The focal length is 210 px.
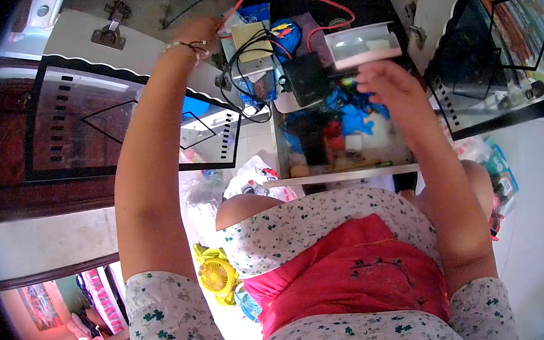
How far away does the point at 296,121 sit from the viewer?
1.981 ft

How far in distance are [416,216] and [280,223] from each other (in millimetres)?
263

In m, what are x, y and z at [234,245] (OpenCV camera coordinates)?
(-0.071, 0.137, 0.361)

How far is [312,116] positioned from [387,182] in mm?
342

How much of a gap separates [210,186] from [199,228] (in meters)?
0.205

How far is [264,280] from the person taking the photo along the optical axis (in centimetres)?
35.7

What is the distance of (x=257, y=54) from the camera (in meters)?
0.401

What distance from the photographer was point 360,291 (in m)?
0.246

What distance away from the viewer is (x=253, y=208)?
0.390 meters

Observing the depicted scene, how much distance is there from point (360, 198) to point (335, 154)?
18.7 cm

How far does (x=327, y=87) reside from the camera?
0.445 m

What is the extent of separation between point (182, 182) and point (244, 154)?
32.8 cm

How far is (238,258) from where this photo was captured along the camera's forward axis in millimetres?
368

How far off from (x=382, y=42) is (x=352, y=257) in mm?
456

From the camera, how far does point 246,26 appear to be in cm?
40.0

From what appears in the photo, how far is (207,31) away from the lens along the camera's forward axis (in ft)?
1.307

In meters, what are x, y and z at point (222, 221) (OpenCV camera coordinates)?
(-0.093, 0.096, 0.371)

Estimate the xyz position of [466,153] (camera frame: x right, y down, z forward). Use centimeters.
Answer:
(63.1, -5.6, 44.9)
